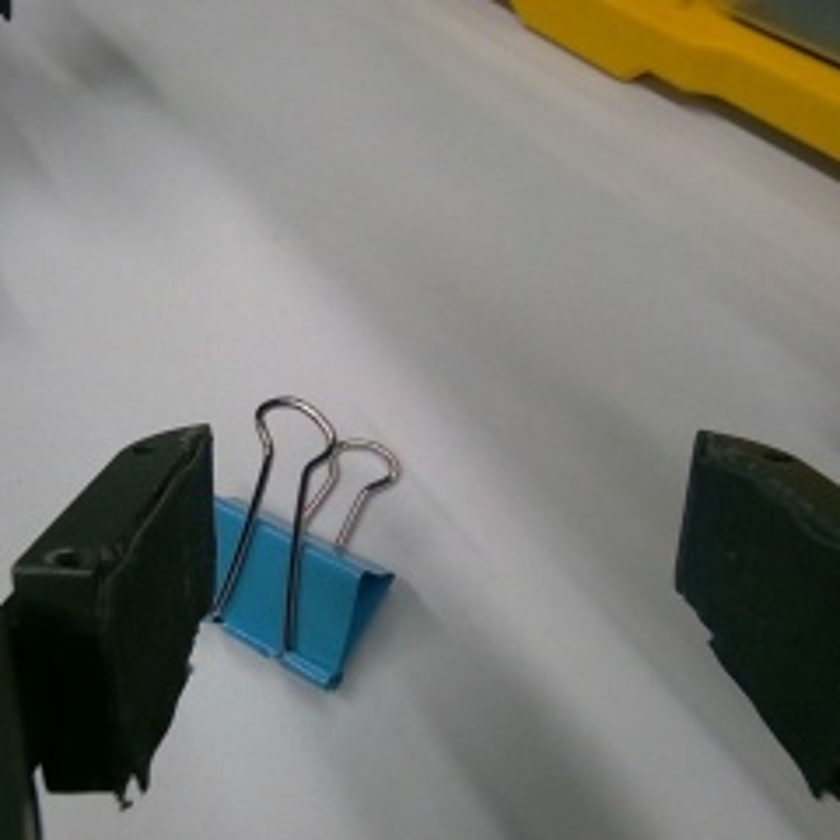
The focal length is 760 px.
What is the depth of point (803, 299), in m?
0.189
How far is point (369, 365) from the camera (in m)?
0.198
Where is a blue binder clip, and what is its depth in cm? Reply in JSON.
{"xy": [299, 593], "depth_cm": 15.0}
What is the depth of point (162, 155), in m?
0.259
